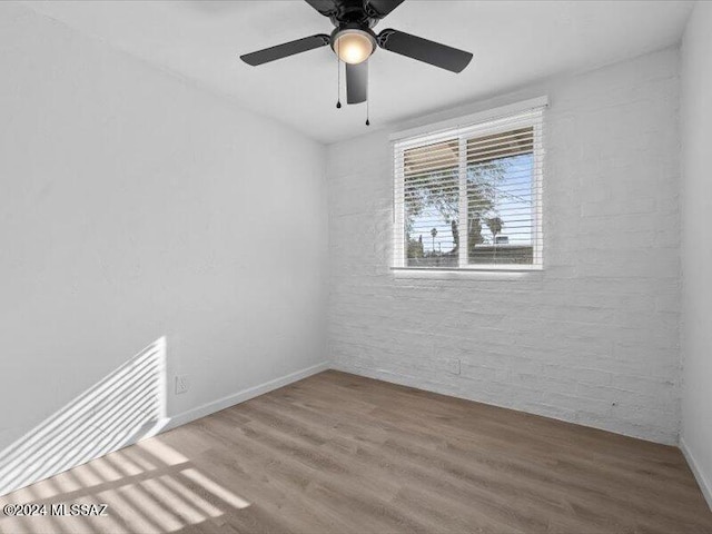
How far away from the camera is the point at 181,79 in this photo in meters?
2.47

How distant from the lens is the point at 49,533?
4.85 ft

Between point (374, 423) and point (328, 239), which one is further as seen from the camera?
point (328, 239)

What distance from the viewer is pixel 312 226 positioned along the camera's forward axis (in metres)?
3.58

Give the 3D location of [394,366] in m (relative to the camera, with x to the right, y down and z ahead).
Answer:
(0.36, 0.93, 3.30)

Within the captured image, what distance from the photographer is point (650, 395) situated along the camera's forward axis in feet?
7.15

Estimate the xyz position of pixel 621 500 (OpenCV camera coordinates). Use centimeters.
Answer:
(124, 109, 165)

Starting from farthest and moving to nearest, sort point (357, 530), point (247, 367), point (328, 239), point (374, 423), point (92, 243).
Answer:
point (328, 239), point (247, 367), point (374, 423), point (92, 243), point (357, 530)

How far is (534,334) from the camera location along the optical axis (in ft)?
8.46

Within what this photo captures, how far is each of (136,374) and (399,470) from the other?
1.70 meters

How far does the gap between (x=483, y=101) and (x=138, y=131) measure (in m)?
2.49

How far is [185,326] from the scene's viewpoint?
8.18ft

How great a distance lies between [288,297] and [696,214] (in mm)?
2856

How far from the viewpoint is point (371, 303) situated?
3.46 metres

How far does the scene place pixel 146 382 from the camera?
2.27 m

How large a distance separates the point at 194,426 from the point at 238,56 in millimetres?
2466

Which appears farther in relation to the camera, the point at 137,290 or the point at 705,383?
the point at 137,290

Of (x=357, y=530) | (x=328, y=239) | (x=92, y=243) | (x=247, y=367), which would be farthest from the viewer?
(x=328, y=239)

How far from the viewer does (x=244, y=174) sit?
2904 millimetres

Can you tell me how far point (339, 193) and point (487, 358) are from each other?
6.92ft

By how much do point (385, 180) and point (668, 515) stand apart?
285cm

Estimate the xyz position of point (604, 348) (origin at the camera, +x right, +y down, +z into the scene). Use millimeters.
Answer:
(1624, 534, 2314)

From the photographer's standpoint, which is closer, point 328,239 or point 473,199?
point 473,199
